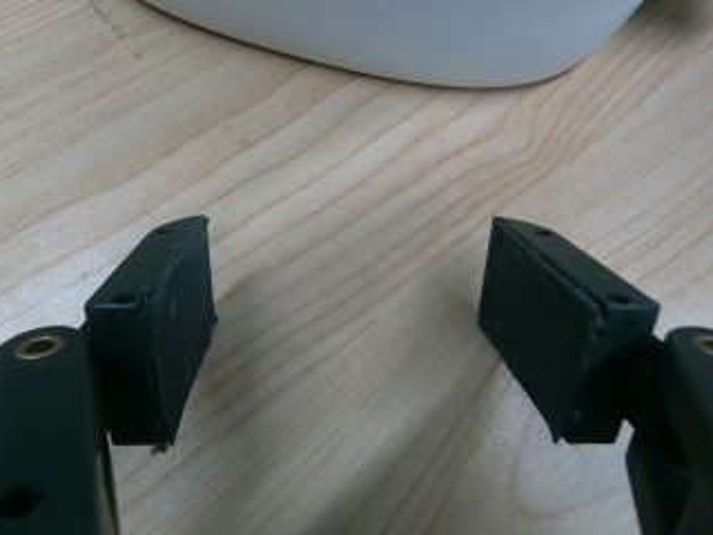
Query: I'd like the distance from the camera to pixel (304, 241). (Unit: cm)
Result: Depth: 11.4 cm.
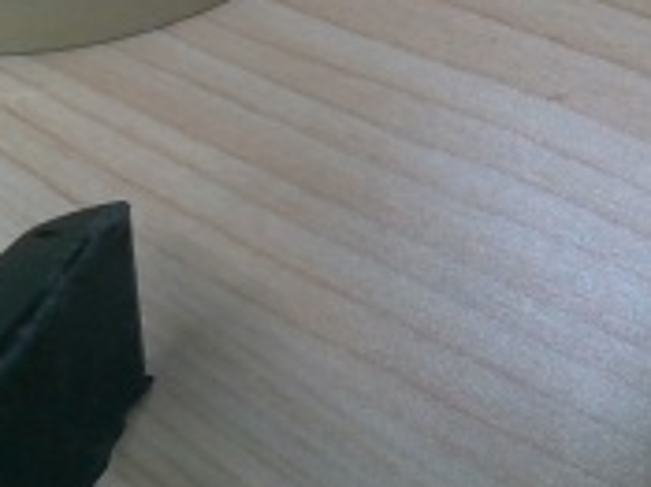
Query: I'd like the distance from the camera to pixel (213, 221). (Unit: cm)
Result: Depth: 11.4 cm.
